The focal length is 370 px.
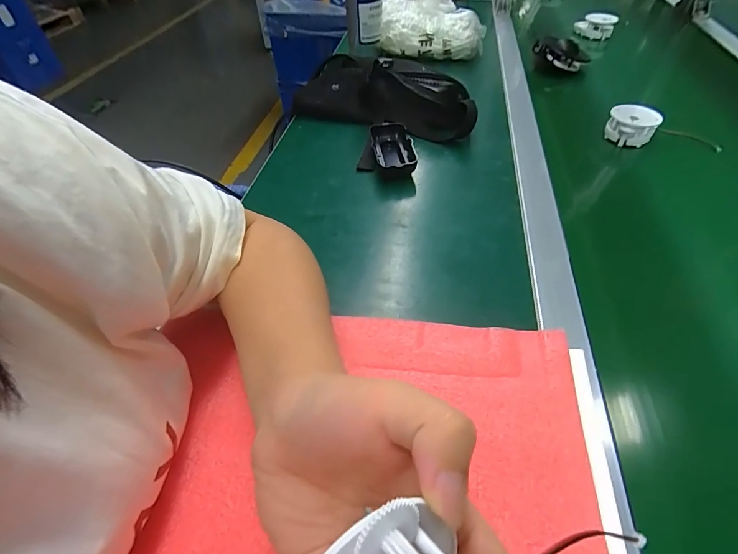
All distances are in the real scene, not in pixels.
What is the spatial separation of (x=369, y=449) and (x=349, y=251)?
0.293m

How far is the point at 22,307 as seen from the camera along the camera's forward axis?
6.67 inches

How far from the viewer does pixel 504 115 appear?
581mm

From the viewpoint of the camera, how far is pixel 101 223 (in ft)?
0.636

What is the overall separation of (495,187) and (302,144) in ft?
1.016

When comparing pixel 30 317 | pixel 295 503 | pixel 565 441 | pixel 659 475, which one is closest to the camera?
pixel 295 503

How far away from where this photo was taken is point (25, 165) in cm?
17.1

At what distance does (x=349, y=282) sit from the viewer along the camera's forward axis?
1.238 ft

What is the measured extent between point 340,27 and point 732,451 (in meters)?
1.956

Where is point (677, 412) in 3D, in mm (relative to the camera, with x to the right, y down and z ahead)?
(897, 394, 1087)

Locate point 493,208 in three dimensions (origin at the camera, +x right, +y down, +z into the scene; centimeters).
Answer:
(15.1, -8.3, 45.5)

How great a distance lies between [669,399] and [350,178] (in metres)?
1.184

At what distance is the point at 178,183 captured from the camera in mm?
270

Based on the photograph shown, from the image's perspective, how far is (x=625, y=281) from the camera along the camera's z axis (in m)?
1.087

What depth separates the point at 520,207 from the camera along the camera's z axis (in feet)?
1.471

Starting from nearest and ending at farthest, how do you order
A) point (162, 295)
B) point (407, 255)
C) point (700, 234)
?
point (162, 295)
point (407, 255)
point (700, 234)

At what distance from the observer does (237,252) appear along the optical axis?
27.9 cm

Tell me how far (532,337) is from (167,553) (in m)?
0.295

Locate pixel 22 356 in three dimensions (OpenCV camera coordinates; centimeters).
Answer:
(-15.8, 3.6, 17.0)

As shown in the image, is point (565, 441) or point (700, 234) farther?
point (700, 234)

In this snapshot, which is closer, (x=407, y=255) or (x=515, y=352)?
(x=515, y=352)

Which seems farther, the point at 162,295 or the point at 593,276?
the point at 593,276

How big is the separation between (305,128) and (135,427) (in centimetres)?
53.5
